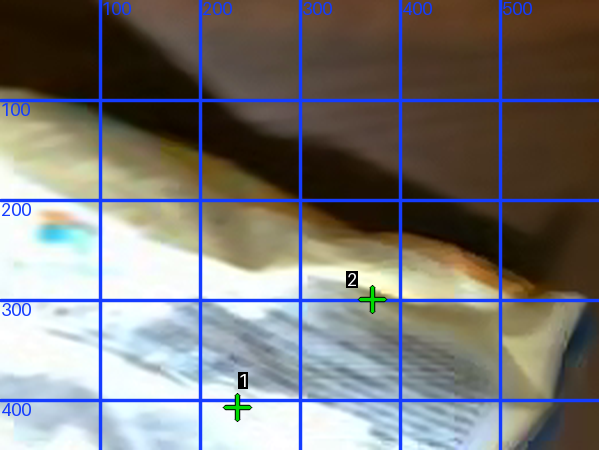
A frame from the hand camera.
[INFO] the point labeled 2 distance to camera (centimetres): 17
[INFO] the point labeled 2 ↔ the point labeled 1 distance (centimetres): 4
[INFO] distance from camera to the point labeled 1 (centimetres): 17
